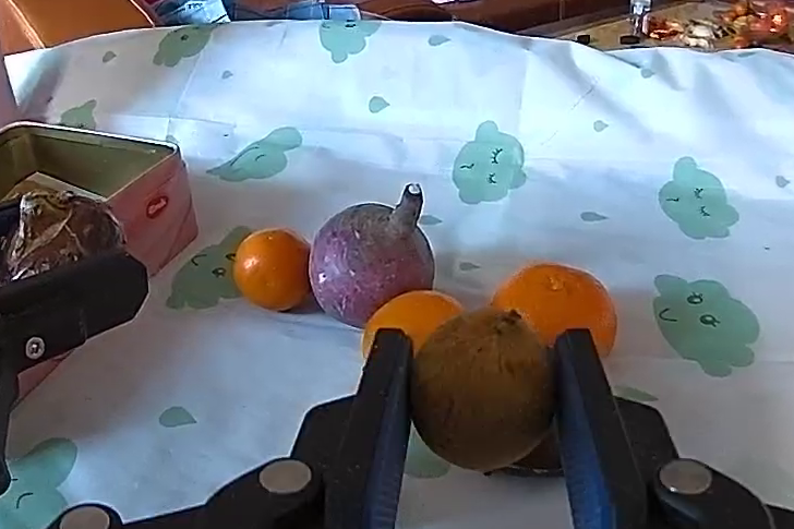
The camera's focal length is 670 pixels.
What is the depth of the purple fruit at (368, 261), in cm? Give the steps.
Real size ≈ 4.8 cm
Edge pixels: (311, 283), (427, 240)
Size in pixels = √((427 - 311)² + (283 - 240)²) = 124 px
Depth = focal length × real size / size in pixels = 670 × 4.8 / 124 = 25.9 cm
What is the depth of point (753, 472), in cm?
19.1
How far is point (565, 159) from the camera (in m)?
0.395
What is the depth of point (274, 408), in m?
0.221
